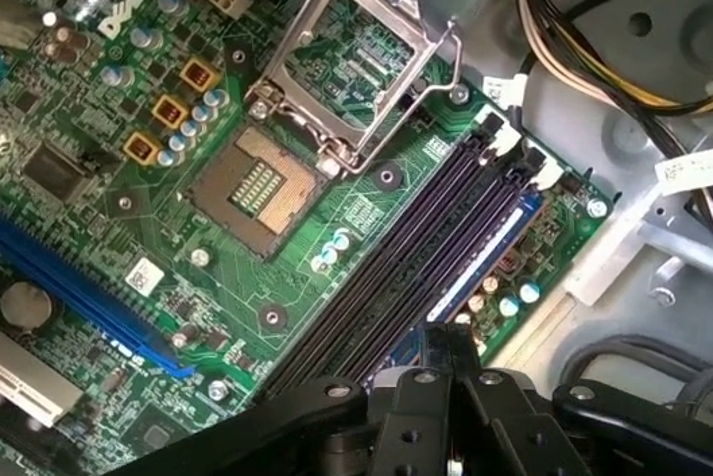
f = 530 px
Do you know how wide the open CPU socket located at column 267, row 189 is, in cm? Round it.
4cm.
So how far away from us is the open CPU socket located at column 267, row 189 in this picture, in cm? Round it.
21cm.
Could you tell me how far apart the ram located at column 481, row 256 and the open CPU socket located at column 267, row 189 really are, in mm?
89mm.
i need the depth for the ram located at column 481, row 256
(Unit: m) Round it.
0.19m.
